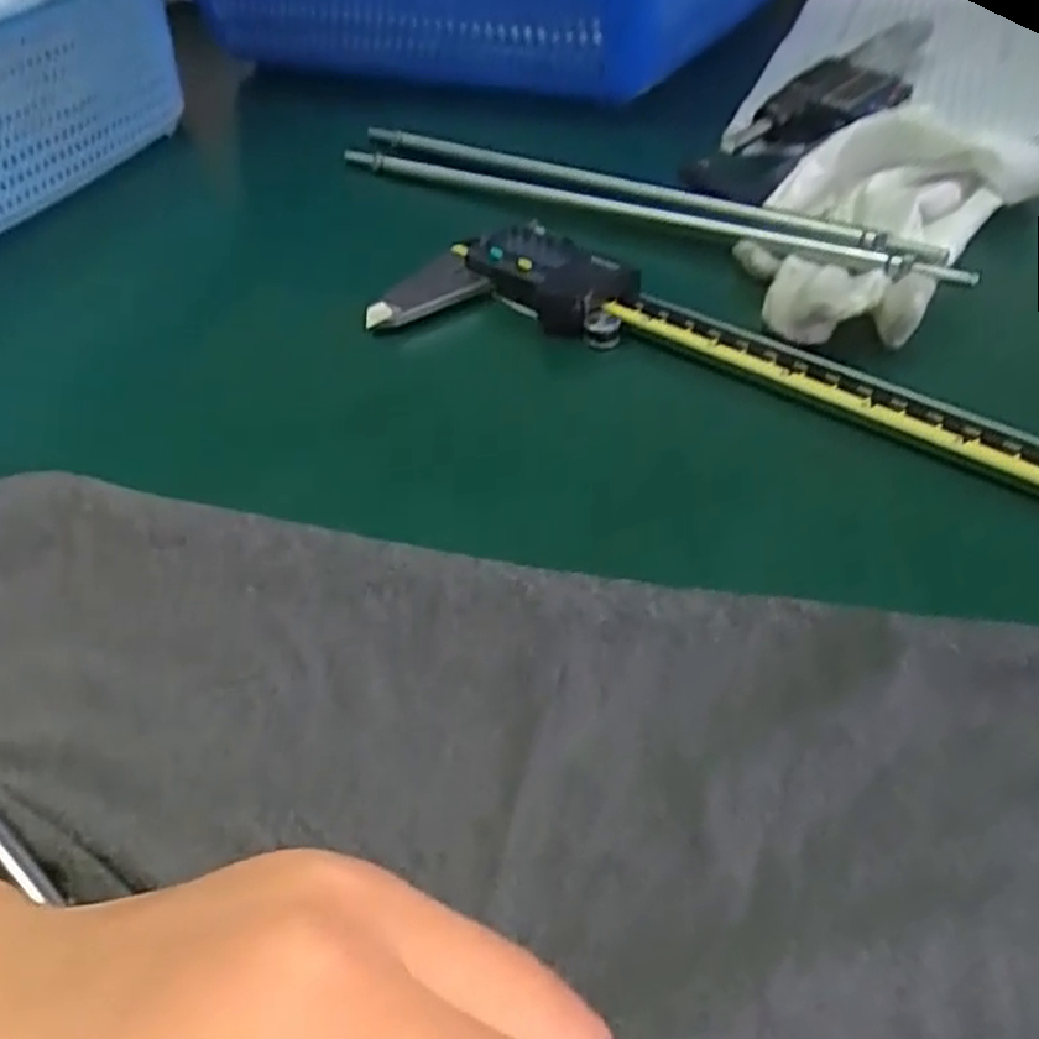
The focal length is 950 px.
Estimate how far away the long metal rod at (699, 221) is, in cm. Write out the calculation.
Opposite edges: (344, 157), (977, 282)
Real span ~ 24.4 cm
Apparent span = sqrt((977 - 344)**2 + (282 - 157)**2) = 645 px
Depth = focal length * real span / apparent span = 950 * 24.4 / 645 = 35.9 cm
